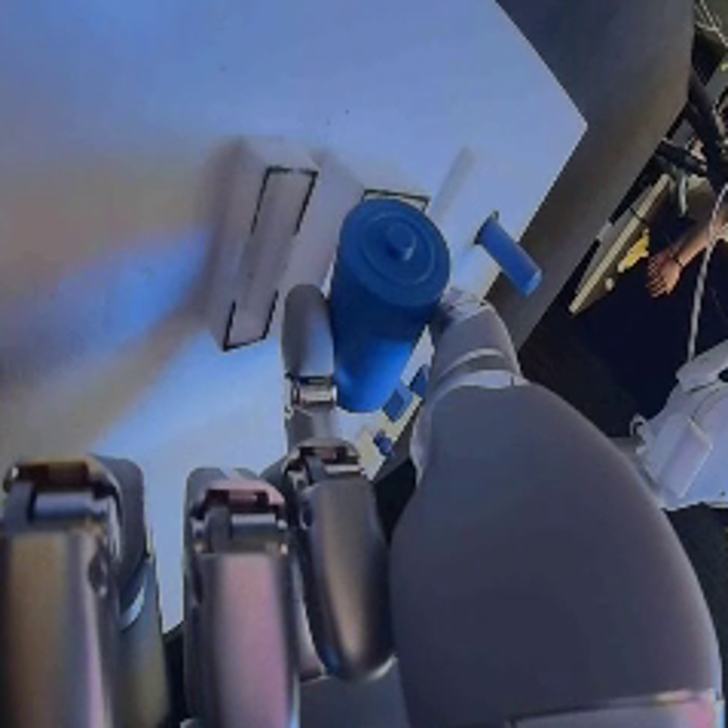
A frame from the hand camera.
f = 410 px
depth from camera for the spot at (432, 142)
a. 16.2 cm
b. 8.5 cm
a.
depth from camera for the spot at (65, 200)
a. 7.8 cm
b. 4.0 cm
a.
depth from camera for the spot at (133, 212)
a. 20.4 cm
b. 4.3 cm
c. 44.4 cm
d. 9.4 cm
d.
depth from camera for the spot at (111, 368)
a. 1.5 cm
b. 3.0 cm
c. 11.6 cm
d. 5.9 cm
c.
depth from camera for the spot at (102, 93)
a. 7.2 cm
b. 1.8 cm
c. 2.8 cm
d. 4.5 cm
a.
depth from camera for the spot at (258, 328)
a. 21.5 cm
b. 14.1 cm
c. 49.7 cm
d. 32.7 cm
b.
